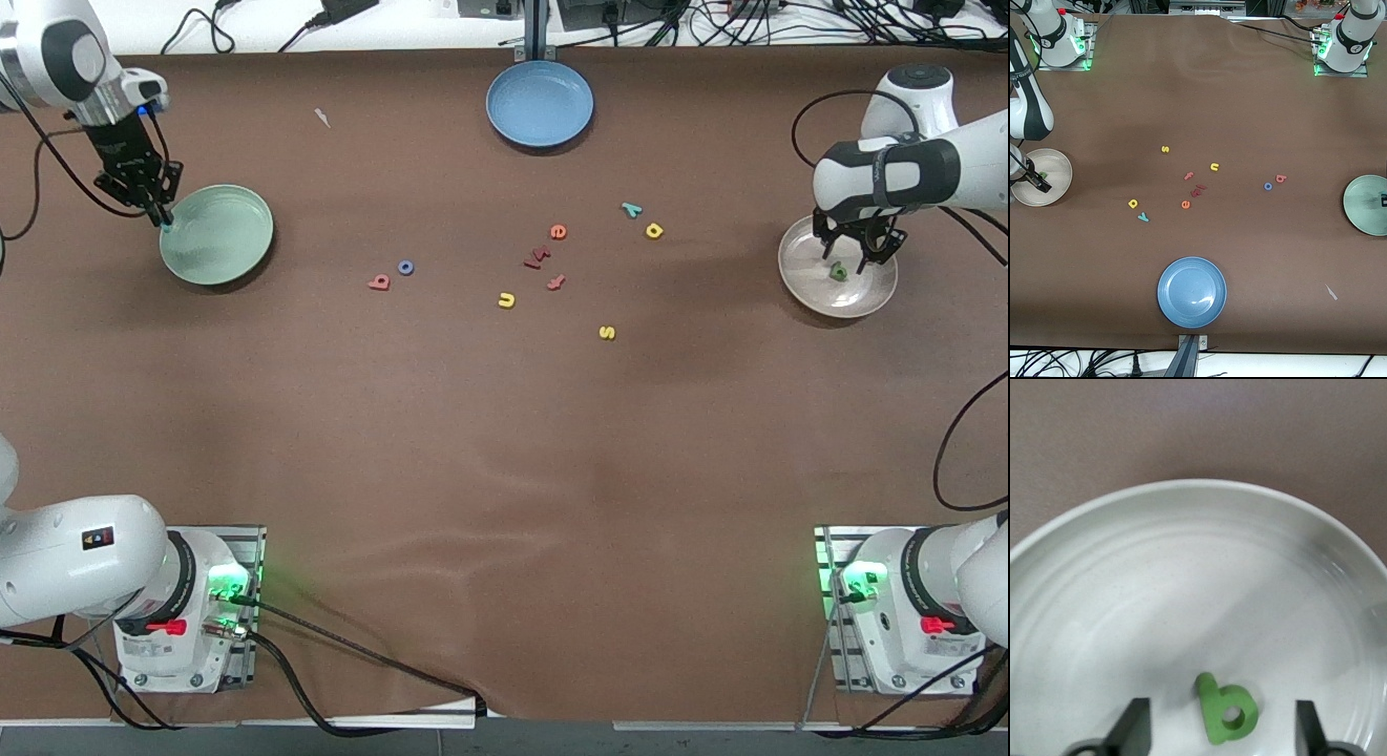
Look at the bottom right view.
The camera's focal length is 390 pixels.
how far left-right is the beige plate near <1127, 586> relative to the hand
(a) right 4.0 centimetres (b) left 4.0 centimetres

(b) left 4.0 centimetres

